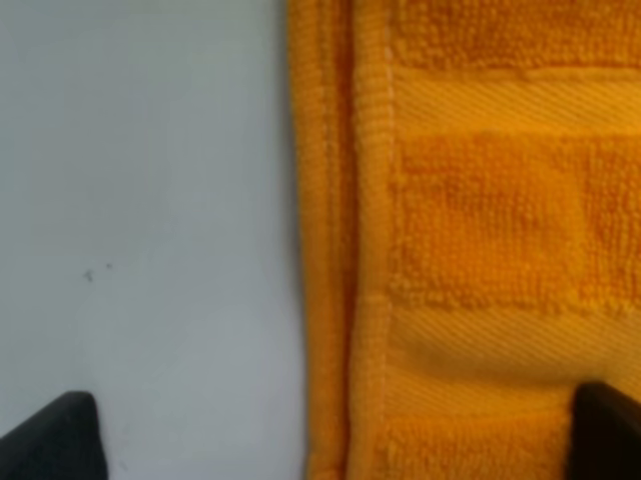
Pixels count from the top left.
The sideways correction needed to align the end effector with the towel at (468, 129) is 2.1 centimeters to the right.
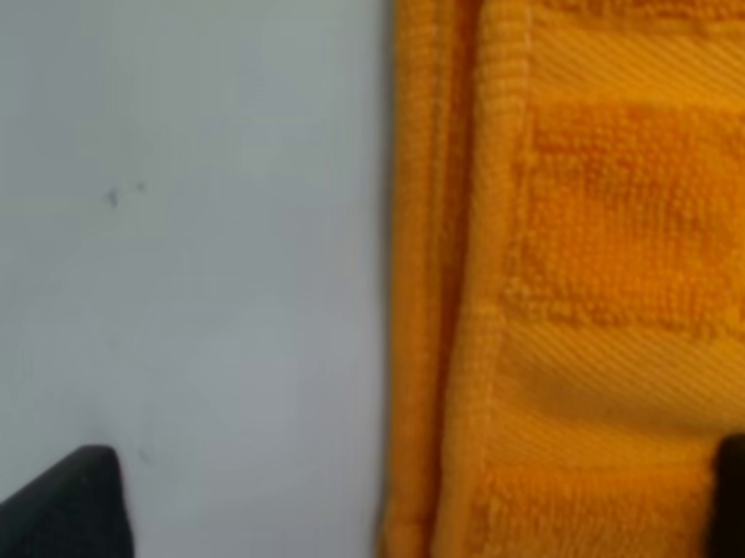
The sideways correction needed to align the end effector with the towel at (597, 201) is 2.2 centimeters to the right.
